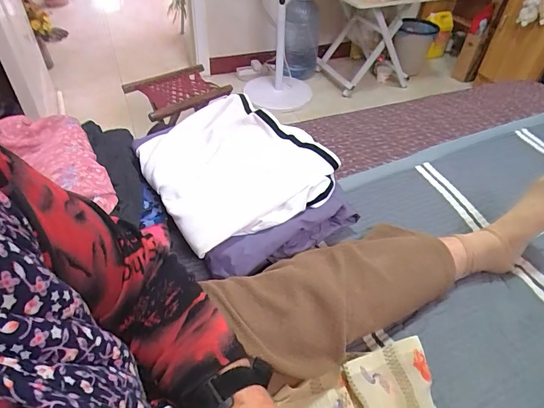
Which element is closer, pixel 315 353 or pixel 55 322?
pixel 55 322

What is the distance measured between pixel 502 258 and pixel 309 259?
36.7 cm

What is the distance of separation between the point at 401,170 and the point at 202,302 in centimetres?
63.5

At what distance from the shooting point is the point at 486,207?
0.816 metres

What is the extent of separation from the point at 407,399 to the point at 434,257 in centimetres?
22.3

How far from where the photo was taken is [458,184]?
854mm

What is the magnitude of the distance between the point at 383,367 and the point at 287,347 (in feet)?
0.511

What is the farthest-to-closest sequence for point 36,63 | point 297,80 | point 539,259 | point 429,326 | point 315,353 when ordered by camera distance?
point 297,80
point 36,63
point 539,259
point 429,326
point 315,353

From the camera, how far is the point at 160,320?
35.0cm

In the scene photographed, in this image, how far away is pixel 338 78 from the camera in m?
2.126

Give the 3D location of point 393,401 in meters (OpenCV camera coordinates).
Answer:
(0.166, 0.270, 0.526)

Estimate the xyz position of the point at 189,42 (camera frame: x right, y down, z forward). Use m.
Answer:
(-0.571, -1.121, 2.673)

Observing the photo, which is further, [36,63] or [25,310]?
[36,63]

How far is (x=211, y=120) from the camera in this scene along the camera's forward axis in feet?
2.455

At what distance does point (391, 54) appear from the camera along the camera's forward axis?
2.407 m

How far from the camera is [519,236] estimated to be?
661mm

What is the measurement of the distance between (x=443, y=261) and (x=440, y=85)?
2045 mm

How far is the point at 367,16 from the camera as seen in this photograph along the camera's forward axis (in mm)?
2088

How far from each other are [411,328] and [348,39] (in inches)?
85.13

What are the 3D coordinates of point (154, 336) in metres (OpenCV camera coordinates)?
(-0.106, 0.120, 0.347)

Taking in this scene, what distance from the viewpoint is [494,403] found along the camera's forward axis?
0.526 metres

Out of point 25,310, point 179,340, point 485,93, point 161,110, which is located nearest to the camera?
point 25,310

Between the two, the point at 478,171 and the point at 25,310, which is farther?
the point at 478,171
